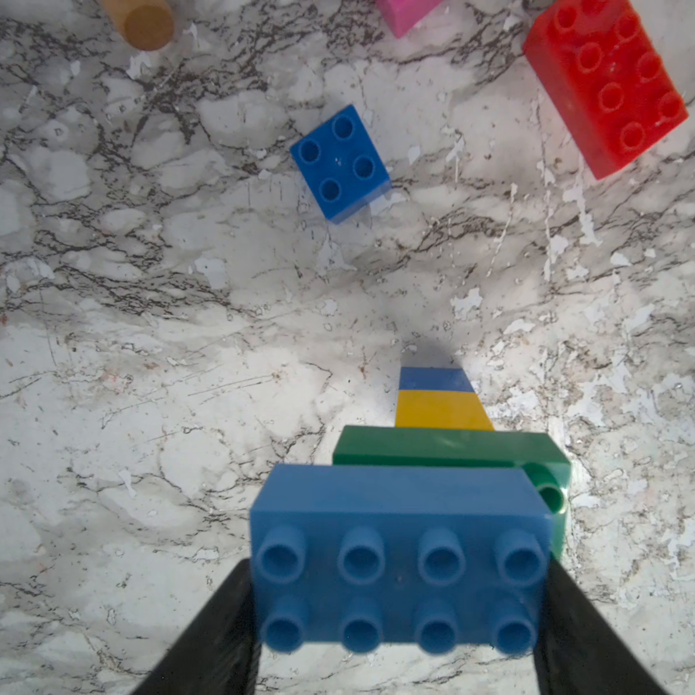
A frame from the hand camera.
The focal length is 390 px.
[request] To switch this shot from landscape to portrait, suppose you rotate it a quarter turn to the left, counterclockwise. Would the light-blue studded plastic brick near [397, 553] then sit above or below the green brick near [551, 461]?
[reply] Below.
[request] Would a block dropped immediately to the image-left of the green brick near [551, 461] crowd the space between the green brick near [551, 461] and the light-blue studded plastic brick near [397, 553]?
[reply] Yes.
